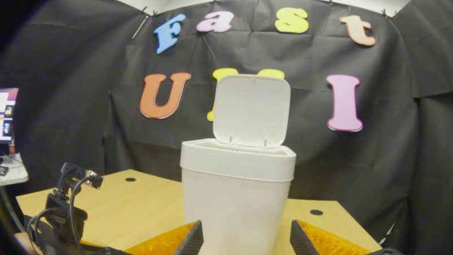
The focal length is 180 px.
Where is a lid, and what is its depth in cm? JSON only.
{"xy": [252, 104], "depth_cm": 44.1}
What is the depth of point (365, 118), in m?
0.686
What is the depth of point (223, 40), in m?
0.831
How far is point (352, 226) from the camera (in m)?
0.492
